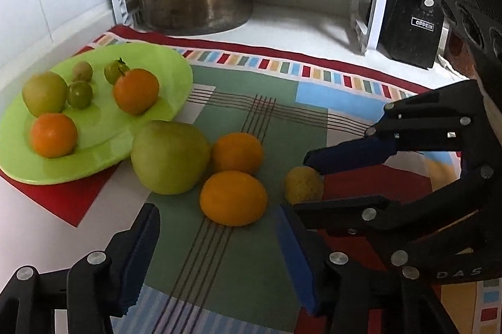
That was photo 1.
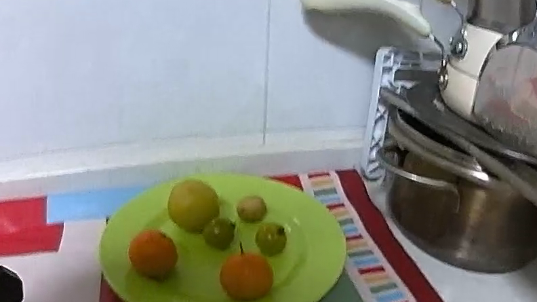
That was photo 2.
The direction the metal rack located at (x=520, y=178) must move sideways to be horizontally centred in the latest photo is left.
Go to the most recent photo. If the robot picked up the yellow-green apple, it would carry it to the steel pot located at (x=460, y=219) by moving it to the right in the frame.
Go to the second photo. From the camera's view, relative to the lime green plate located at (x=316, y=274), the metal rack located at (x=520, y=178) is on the right.
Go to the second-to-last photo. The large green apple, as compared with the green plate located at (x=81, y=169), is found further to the right in the image.
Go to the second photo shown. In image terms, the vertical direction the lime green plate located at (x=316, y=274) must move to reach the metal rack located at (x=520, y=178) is up.
